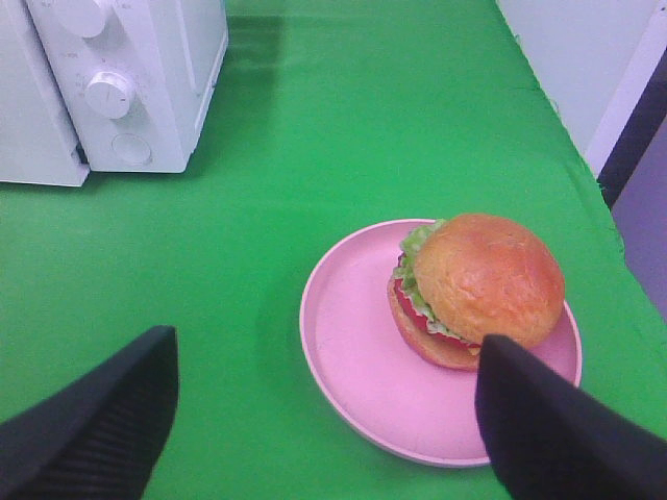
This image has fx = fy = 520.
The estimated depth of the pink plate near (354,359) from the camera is 382 mm.
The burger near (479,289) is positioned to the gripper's right.
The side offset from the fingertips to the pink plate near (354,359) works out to 20 mm right.
